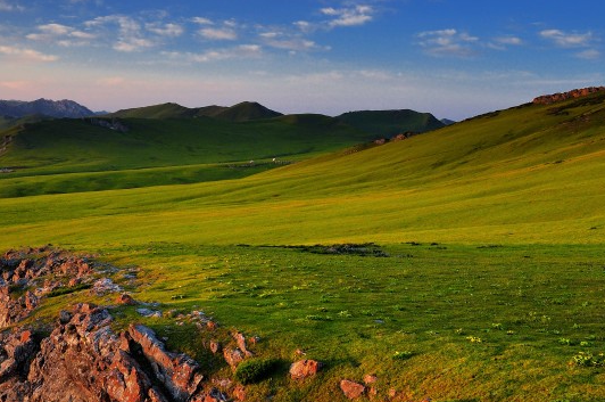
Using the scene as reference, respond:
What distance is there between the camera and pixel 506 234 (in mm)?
59951

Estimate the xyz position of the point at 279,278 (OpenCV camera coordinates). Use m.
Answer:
(-1.68, 5.96, 39.57)

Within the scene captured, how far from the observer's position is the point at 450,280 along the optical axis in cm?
3720

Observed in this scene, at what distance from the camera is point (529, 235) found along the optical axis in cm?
5782

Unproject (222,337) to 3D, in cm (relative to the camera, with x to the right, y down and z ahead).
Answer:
(-396, 690, 2642)

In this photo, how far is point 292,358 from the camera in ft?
77.4

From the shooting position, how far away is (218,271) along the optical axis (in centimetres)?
4211

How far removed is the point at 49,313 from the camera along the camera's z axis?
37.4m

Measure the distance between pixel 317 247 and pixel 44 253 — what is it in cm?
3008

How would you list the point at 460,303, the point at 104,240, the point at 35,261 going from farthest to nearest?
the point at 104,240
the point at 35,261
the point at 460,303

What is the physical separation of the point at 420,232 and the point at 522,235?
555 inches

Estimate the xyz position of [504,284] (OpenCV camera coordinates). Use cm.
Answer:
(1448, 598, 3501)

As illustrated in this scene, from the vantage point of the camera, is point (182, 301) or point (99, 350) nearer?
point (99, 350)

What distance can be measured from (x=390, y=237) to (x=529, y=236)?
17310 mm

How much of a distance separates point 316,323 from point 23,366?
59.0 feet

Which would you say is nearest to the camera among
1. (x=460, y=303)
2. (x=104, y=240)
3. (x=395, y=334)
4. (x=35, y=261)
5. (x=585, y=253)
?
(x=395, y=334)

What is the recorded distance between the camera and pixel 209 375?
24.6 metres

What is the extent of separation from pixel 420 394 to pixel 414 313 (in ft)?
30.5

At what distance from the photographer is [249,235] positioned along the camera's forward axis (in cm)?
7884

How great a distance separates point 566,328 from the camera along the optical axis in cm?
2408

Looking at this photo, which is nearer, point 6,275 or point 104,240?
point 6,275

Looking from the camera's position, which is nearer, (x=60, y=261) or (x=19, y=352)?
(x=19, y=352)

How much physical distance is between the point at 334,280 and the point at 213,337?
13.5 metres
